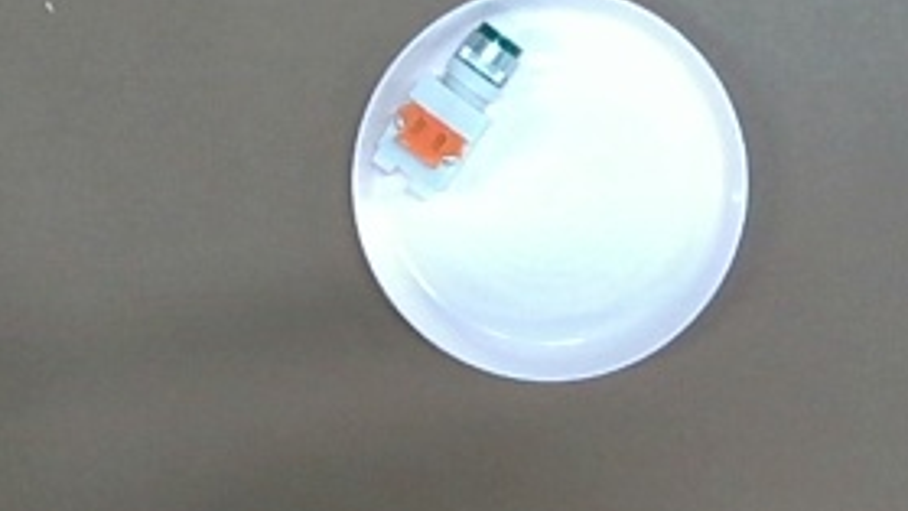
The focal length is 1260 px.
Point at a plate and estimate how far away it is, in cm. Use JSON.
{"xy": [610, 219], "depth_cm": 60.1}
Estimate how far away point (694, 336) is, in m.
0.611
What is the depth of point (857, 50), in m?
0.587
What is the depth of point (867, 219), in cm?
59.8
